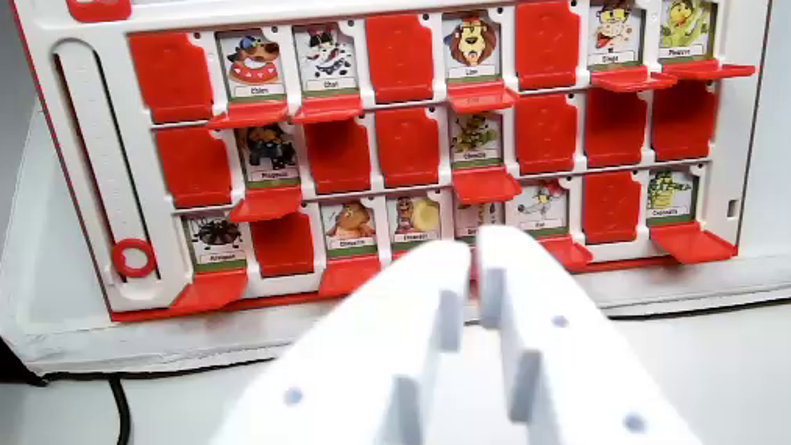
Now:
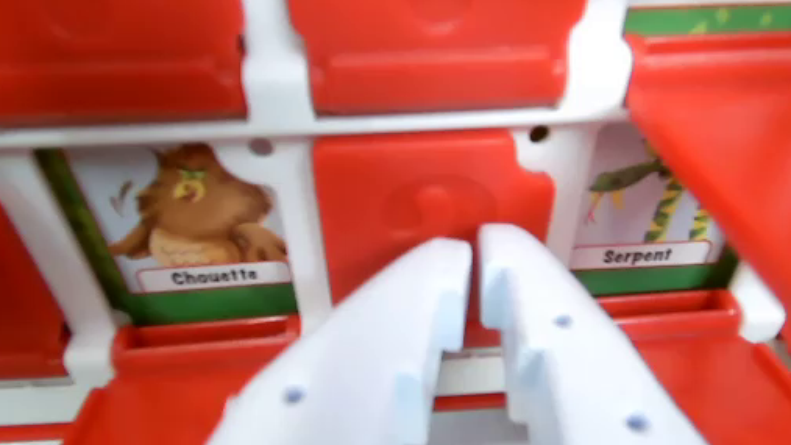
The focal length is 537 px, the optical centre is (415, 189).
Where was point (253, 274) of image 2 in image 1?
[363, 241]
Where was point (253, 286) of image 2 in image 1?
[363, 246]
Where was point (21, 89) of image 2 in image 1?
[325, 185]
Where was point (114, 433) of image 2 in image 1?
[332, 276]
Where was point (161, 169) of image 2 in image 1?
[343, 207]
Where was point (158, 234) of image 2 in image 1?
[338, 228]
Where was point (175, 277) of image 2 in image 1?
[341, 243]
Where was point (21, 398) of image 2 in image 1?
[295, 281]
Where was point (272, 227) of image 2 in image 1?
[370, 224]
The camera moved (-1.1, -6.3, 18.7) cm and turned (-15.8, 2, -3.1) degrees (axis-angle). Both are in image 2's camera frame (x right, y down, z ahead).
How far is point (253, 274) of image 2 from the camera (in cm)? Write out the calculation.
Same point in image 1: (363, 241)
Lens distortion: small
Without the rotation = (363, 241) rotated by (15.8, -2, 3.1) degrees = (344, 88)
Parallax in y = 88 − 274 = -186 px
Pixels from centre = 88 − 189 = -101 px
Depth = (focal length × move down − pixels from centre × move ahead) ÷ parallax = (537 × (-6.3) − (-101) × 18.7) ÷ (-186) = (-3383.1 − (-1888.7)) ÷ (-186) = -1494.4 ÷ (-186) = 8.0 cm
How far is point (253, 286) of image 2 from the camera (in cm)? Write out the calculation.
Same point in image 1: (363, 246)
Lens distortion: small
Without the rotation = (363, 246) rotated by (15.8, -2, 3.1) degrees = (344, 93)
Parallax in y = 93 − 286 = -193 px
Pixels from centre = 93 − 189 = -96 px
Depth = (focal length × move down − pixels from centre × move ahead) ÷ parallax = (537 × (-6.3) − (-96) × 18.7) ÷ (-193) = (-3383.1 − (-1795.2)) ÷ (-193) = -1587.9 ÷ (-193) = 8.2 cm
